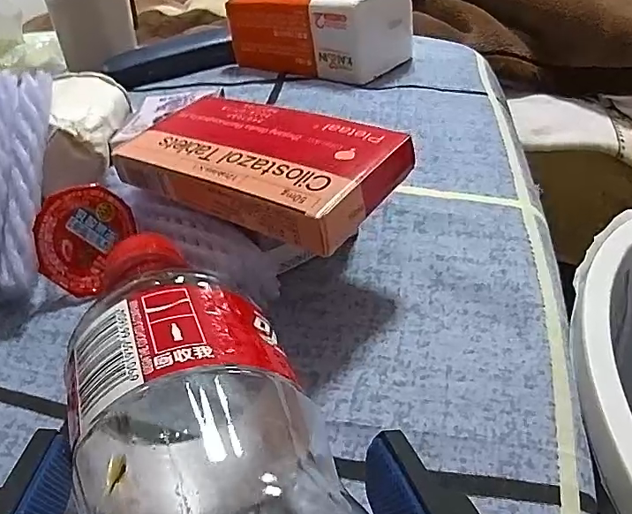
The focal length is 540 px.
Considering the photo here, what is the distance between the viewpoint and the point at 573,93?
0.657m

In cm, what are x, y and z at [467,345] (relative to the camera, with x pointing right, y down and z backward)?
(5.4, 3.0, -18.6)

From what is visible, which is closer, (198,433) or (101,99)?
(198,433)

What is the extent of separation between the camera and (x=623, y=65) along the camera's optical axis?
0.588m

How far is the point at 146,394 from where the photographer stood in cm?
9.6

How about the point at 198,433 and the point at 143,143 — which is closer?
the point at 198,433

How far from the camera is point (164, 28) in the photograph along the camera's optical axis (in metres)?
0.815

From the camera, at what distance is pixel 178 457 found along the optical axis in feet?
0.287

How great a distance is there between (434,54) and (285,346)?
360mm

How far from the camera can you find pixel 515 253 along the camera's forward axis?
22.4cm

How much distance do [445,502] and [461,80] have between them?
0.374 metres

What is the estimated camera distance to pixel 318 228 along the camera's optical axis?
16.4 centimetres

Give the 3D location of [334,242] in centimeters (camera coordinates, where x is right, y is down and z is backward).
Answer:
(0.6, -0.5, -16.9)

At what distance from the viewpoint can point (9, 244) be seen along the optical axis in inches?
7.85

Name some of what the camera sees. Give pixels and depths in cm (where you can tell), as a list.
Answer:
- white-rimmed bin [615,356]
- orange-and-white box [319,28]: 38.5 cm
- red foil lid [85,237]: 21.3 cm
- red box [271,165]: 18.8 cm

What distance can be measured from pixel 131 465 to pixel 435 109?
0.317 m

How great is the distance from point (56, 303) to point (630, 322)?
0.269 metres

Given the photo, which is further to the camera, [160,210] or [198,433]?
[160,210]
